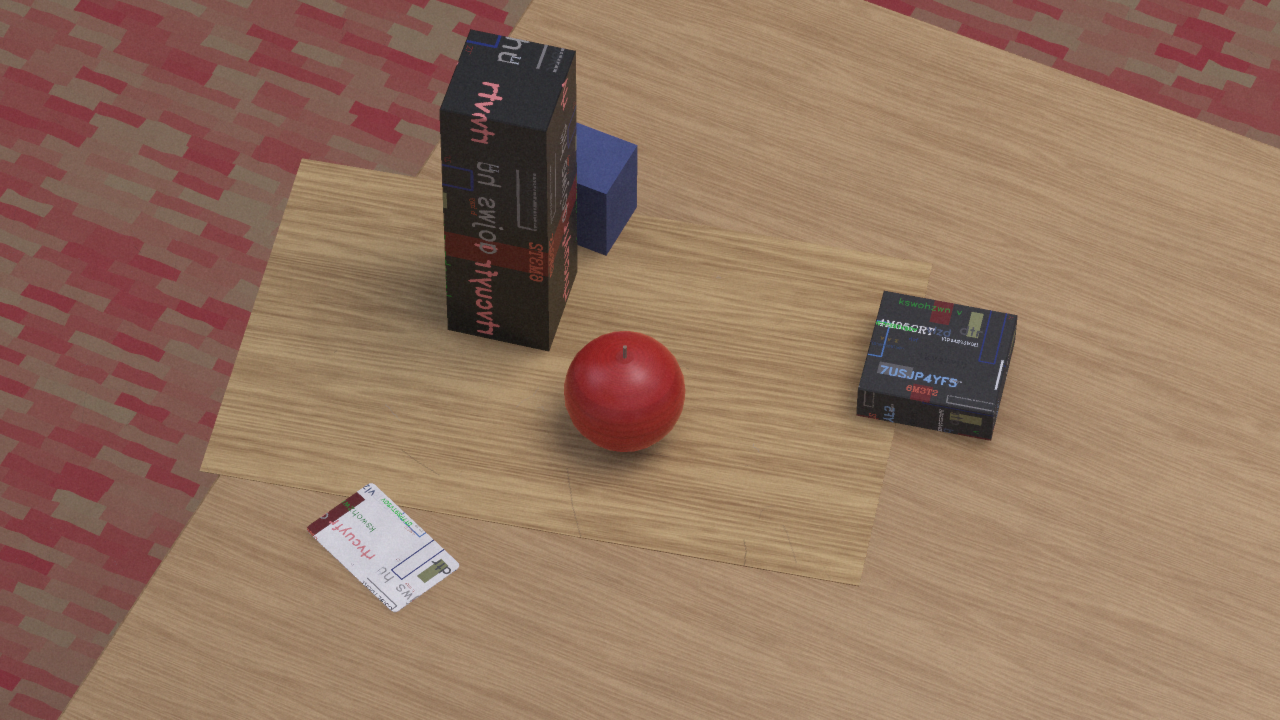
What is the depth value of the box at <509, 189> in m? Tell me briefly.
The depth is 3.21 m.
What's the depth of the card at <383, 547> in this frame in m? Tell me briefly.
Estimated at 3.24 m.
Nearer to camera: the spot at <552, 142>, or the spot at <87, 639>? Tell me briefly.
That would be the spot at <552, 142>.
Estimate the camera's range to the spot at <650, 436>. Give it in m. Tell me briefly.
Close to 3.25 m.
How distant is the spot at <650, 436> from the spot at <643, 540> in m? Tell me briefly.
Around 0.06 m, point to point.
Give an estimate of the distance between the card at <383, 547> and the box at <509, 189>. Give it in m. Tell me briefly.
Roughly 0.23 m in a straight line.
